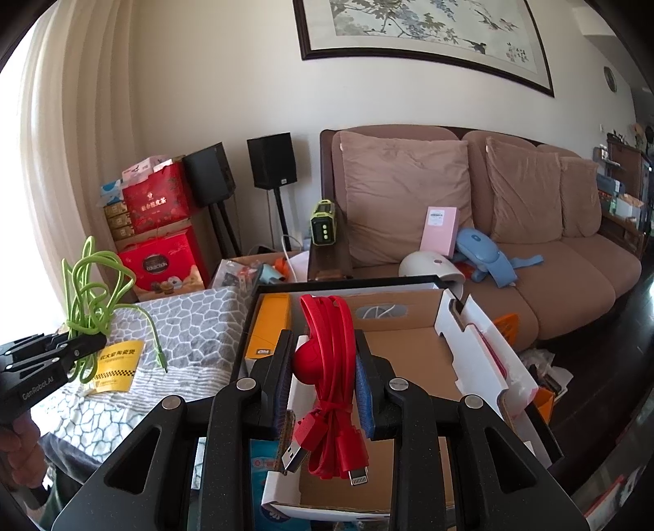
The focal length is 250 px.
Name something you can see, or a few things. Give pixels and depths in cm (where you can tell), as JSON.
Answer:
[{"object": "open cardboard box", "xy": [408, 351], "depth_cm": 28.7}, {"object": "coiled red USB cable", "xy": [331, 351]}, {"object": "black tray", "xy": [347, 282], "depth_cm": 36.8}, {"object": "yellow box", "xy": [267, 327], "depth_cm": 28.9}, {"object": "brown sofa", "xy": [531, 250], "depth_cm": 79.6}]

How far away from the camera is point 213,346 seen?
1.142 feet

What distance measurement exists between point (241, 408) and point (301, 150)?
3.851 feet

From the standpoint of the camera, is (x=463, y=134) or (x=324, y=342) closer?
(x=324, y=342)

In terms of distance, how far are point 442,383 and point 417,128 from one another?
1046 mm

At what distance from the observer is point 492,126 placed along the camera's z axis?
0.97m

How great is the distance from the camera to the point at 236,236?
3.456 feet

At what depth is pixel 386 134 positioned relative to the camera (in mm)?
893

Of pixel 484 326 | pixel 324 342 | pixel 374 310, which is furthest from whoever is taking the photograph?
pixel 374 310

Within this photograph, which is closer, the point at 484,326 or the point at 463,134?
the point at 484,326

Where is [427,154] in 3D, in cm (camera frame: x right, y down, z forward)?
(41.7, -45.9, 84.4)

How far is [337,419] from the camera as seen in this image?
8.7 cm

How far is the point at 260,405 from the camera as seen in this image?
7.3 centimetres

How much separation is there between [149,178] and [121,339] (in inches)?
24.70

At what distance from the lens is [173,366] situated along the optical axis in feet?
1.03

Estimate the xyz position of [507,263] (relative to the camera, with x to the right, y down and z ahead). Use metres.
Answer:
(0.585, -0.025, 0.632)

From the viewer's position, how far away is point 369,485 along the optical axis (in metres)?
0.15

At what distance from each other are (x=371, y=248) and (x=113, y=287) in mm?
984
